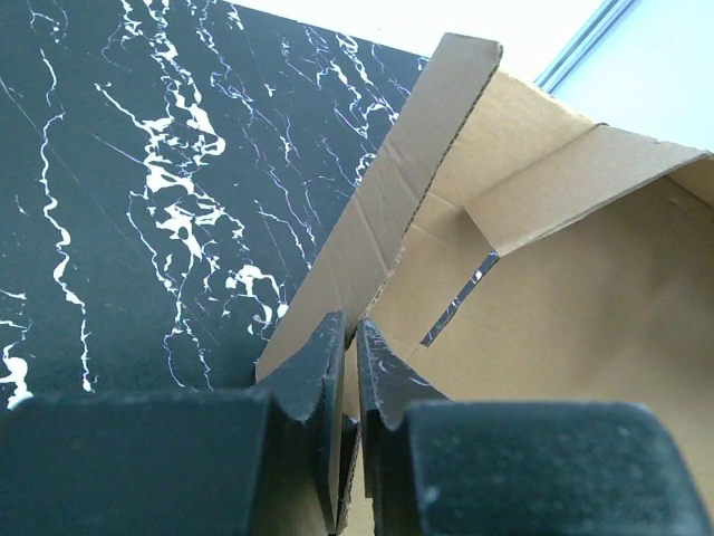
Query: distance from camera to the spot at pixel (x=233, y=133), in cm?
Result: 32.1
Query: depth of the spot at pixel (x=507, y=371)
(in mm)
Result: 231
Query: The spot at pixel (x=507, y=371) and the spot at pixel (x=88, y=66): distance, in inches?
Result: 13.0
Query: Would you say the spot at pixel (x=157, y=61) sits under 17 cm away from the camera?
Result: no
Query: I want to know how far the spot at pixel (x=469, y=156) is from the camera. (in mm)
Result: 172
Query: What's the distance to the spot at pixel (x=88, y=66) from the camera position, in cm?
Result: 29.2
